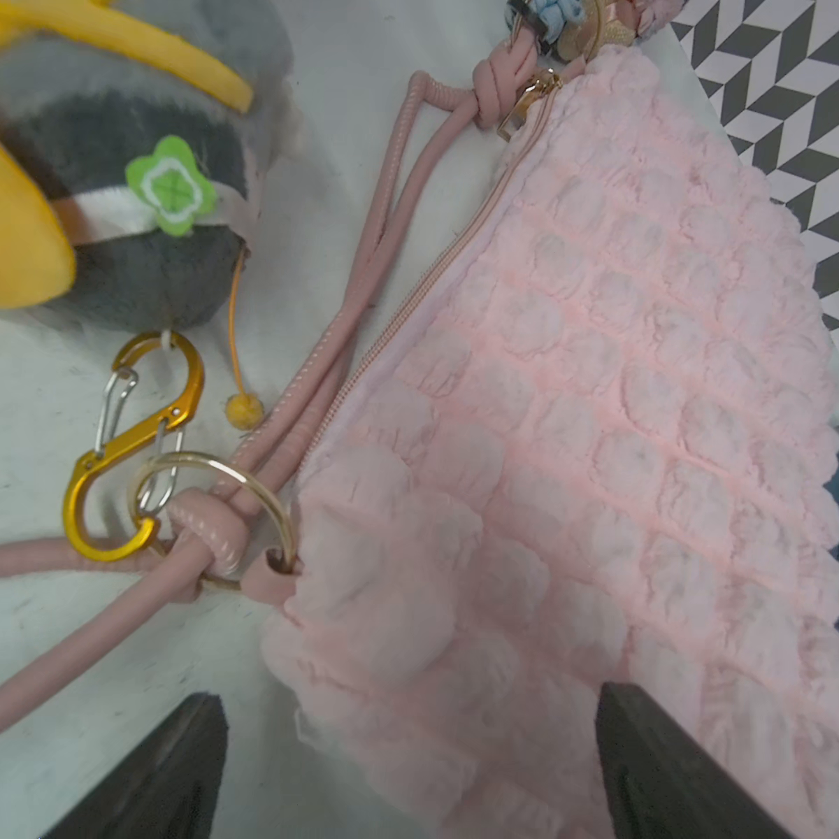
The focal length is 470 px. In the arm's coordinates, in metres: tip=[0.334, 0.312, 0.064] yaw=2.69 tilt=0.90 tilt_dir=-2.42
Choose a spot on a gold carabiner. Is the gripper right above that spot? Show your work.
Gold carabiner: at (131, 444)
Spot straight below the gripper: (311, 674)
Gap right in the picture ≈ -0.055 m
Gap up in the picture ≈ 0.051 m
Picture right, in the arm's axes = (cos(yaw), sin(yaw)) = (cos(2.69), sin(2.69)) = (-0.900, 0.436)
Picture up, in the arm's axes = (-sin(yaw), cos(yaw)) = (-0.436, -0.900)
Move = gap right × picture right + gap up × picture up = -0.055 × (-0.900, 0.436) + 0.051 × (-0.436, -0.900) = (0.027, -0.070) m
Target = tip + move = (0.334, 0.312) + (0.027, -0.070) = (0.361, 0.242) m
Distance to move = √(0.027² + (-0.070)²) = 0.075 m
Lined up (within 0.02 m)? 0.075 ≥ 0.02, so no
